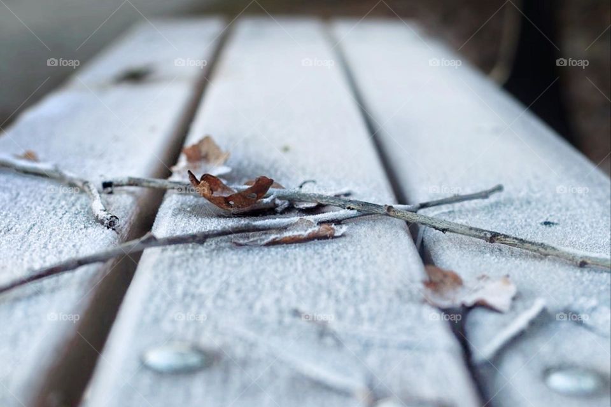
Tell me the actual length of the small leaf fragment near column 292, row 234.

4.1 centimetres.

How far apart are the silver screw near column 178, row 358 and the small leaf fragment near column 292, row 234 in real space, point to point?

7.5 centimetres.

